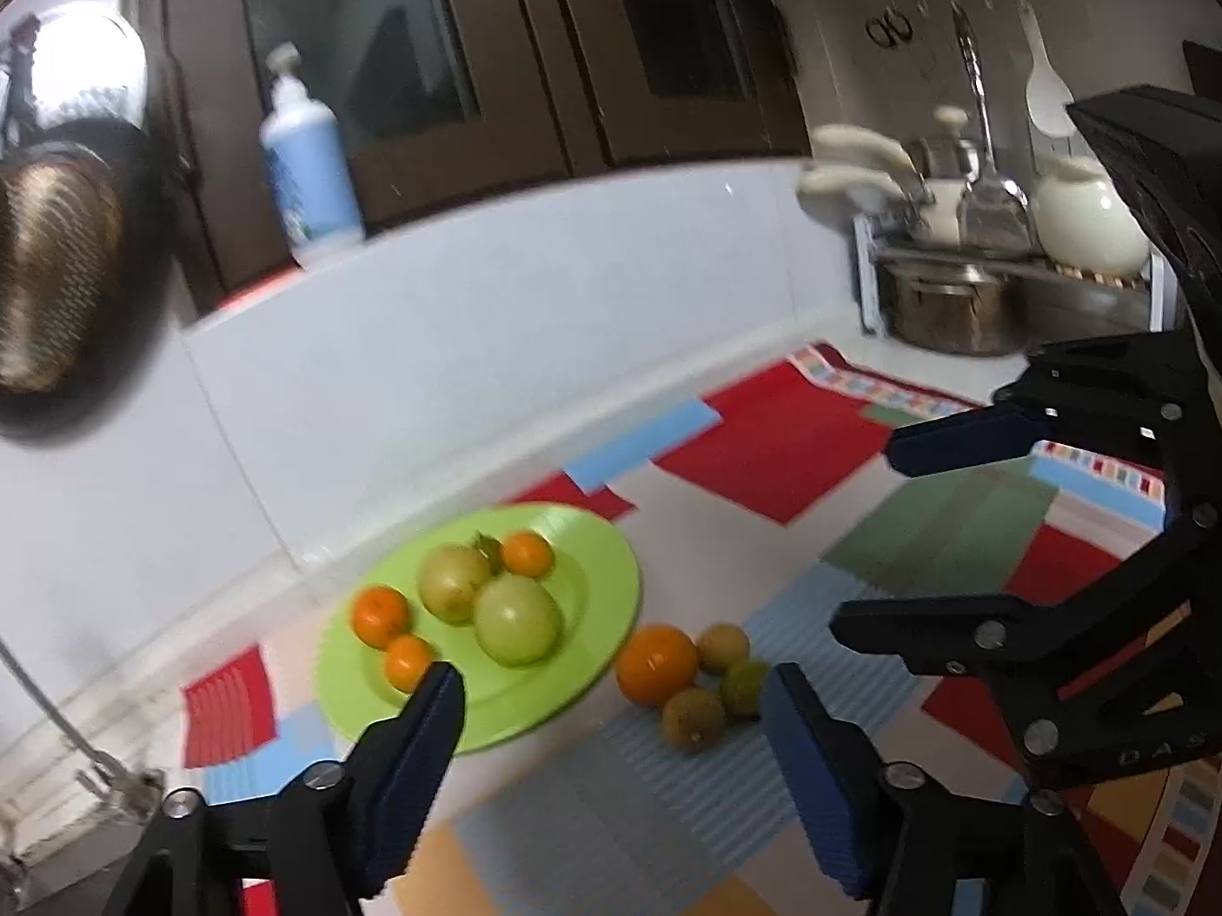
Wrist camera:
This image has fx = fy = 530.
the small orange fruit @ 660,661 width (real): 4cm
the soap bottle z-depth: 25cm
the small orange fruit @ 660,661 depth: 23cm
